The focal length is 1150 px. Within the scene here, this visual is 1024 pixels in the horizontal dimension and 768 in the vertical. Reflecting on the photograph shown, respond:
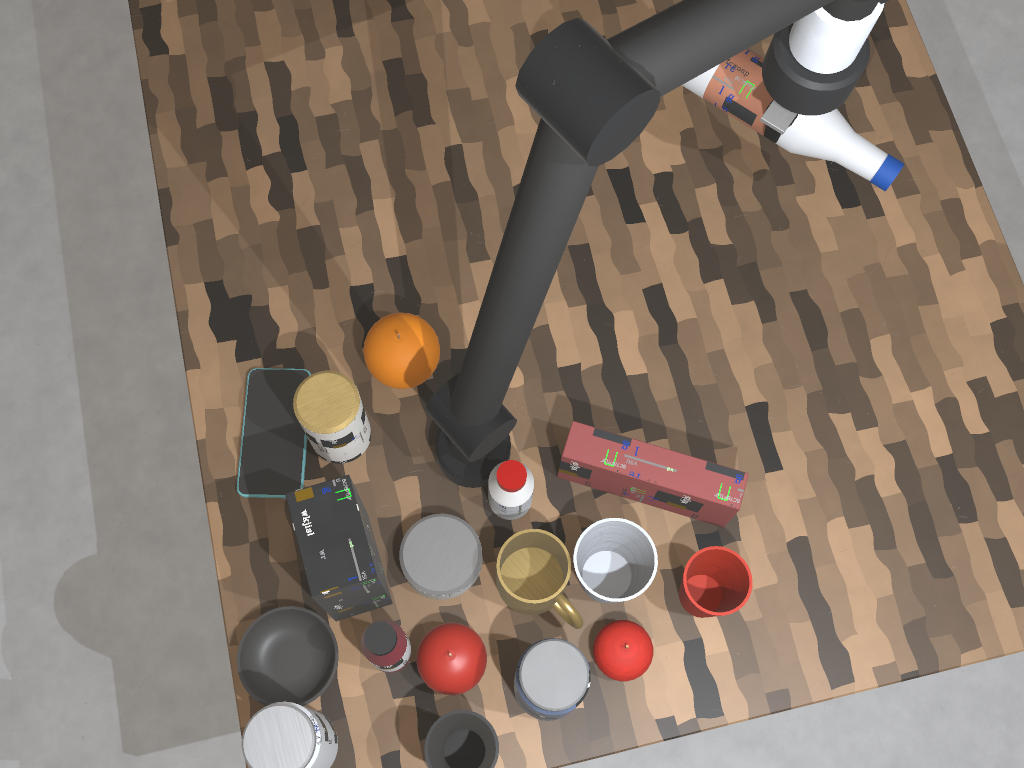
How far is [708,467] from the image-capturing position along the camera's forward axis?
1155 mm

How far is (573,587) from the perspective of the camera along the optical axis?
1.201 metres

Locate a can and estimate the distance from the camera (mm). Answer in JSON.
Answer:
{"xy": [441, 556], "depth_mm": 1175}

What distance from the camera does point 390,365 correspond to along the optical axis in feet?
3.961

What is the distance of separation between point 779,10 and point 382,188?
0.678m

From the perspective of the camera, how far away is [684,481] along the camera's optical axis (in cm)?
115.0

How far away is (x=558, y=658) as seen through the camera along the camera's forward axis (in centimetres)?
104.4

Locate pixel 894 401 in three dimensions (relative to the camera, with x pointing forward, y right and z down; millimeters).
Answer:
(1274, 425, 19)

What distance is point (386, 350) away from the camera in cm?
120.6

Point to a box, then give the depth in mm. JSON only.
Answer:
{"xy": [652, 475], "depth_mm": 1152}

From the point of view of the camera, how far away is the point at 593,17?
4.699 ft

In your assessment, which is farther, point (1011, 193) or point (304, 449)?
point (1011, 193)

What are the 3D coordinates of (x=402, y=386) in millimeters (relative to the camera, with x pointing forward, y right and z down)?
(1229, -117, 3)

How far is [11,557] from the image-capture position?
6.673 feet

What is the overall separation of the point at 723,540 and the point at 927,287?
0.388 metres

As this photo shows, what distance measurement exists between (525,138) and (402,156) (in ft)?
0.488

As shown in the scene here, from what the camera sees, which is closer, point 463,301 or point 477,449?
point 477,449

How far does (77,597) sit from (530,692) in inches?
49.42

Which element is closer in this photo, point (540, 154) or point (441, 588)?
point (540, 154)
